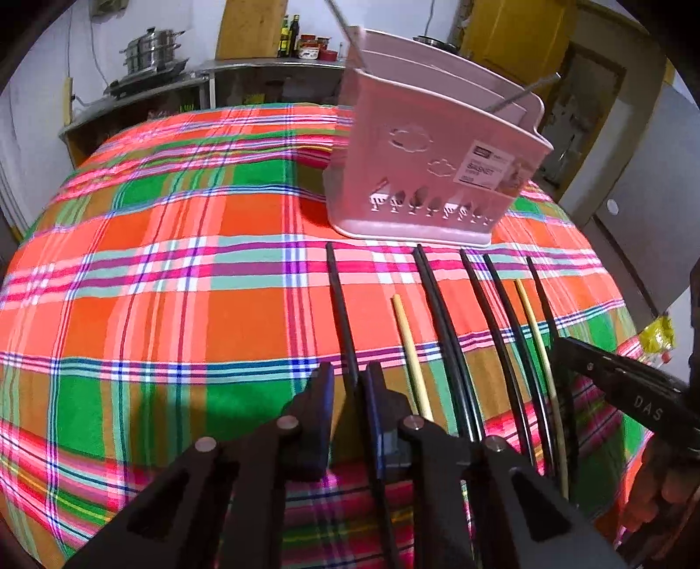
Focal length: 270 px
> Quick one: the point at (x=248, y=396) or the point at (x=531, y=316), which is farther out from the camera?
the point at (x=531, y=316)
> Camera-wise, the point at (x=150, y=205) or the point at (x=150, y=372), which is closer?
the point at (x=150, y=372)
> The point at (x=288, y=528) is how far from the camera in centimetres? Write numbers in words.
eight centimetres
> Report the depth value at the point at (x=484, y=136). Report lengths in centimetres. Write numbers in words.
twelve centimetres
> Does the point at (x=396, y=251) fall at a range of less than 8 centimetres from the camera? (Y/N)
N
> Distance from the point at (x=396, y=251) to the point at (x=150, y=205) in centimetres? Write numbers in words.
twenty centimetres
